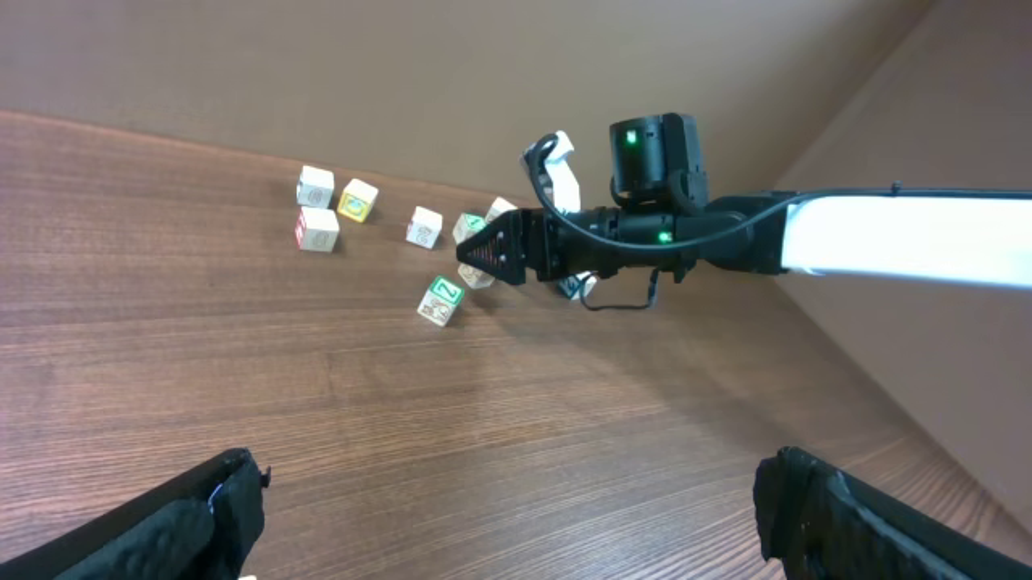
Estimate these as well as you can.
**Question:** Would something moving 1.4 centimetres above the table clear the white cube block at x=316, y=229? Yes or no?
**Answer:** no

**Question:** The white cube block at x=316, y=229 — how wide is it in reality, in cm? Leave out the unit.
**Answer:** 4

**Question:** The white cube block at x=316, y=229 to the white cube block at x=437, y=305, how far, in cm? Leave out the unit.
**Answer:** 13

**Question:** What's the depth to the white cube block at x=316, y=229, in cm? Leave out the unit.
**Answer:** 47

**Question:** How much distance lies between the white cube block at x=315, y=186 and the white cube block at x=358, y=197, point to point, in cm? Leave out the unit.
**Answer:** 4

